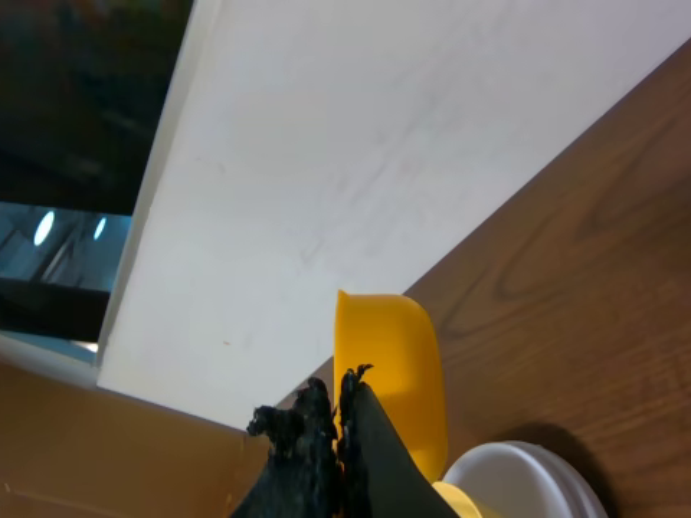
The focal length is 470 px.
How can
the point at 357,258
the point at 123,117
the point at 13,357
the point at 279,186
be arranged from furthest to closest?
the point at 13,357 > the point at 123,117 > the point at 357,258 > the point at 279,186

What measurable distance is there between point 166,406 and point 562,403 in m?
0.896

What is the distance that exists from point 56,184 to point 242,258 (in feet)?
1.431

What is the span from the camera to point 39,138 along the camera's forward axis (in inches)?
29.37

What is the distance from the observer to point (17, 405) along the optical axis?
2.872 ft

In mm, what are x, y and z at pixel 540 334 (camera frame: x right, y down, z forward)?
(165, 64, 405)

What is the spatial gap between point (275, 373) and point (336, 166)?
1.576ft

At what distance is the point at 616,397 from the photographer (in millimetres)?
323

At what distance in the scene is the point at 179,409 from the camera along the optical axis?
40.19 inches

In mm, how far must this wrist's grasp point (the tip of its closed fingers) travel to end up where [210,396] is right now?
938

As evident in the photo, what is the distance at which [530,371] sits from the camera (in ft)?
1.306

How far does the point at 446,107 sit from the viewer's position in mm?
452

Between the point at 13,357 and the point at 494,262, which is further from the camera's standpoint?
the point at 13,357

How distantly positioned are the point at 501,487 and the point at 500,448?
26 millimetres

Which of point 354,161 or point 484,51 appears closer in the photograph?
point 484,51

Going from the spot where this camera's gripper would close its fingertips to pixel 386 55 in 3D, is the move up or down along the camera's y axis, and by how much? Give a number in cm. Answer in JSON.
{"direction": "up", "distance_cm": 21.8}

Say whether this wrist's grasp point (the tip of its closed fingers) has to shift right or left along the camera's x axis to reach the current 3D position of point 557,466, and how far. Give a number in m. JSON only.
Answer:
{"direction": "right", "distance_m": 0.144}

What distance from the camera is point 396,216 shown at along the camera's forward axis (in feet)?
1.822

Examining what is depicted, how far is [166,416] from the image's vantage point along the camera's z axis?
1010mm

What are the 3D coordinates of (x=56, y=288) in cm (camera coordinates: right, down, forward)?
(-58.1, 5.9, 90.6)

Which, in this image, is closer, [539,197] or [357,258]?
[539,197]

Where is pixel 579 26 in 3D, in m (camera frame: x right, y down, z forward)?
(0.194, -0.193, 0.393)

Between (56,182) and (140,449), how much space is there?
0.561 meters

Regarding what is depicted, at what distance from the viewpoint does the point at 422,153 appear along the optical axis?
19.31 inches

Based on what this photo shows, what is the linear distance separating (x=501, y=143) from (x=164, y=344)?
0.652m

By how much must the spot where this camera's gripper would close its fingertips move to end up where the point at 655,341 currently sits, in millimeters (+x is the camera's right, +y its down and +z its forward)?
(208, 20, 220)

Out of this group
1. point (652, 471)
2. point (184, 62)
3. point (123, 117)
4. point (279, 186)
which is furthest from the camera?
point (123, 117)
